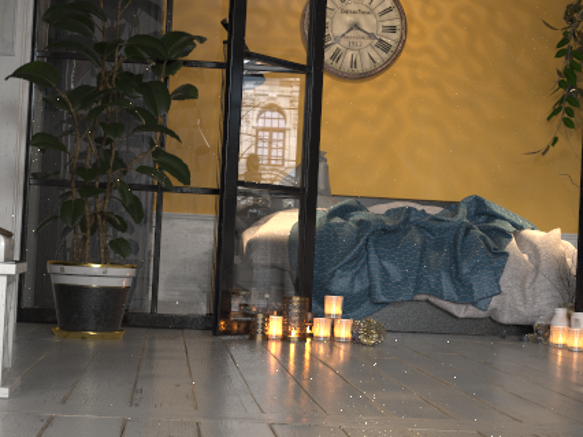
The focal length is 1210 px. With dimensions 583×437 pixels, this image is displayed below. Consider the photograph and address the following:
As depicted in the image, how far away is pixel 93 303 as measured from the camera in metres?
4.71

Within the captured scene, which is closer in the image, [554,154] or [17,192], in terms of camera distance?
[17,192]

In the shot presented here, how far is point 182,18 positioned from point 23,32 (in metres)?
0.72

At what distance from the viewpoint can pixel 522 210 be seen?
8419 mm

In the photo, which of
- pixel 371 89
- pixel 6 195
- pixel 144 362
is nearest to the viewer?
pixel 144 362

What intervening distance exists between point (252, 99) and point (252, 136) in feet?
0.52

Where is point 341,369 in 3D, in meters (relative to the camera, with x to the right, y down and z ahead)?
(0.17, 0.50, 4.02)

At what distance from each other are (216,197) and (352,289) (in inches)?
35.2

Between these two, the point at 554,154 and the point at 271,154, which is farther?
the point at 554,154

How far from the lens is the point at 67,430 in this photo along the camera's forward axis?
2.46 metres

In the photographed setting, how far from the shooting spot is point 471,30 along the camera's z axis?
8404 mm

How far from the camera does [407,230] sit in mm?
6291

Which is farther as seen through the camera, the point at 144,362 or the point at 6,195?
the point at 6,195

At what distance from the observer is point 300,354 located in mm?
4546

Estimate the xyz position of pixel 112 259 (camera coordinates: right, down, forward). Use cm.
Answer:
(-81, 19, 550)

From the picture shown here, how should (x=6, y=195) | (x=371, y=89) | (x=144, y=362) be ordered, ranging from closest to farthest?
(x=144, y=362), (x=6, y=195), (x=371, y=89)

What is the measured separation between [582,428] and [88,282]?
92.6 inches

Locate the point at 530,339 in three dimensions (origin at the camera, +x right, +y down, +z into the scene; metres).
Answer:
(1.15, 0.58, 5.85)

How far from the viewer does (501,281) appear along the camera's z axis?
604 centimetres

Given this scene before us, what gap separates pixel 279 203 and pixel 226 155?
422mm

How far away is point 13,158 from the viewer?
209 inches

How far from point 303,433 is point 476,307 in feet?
11.7

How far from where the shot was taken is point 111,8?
18.1 feet
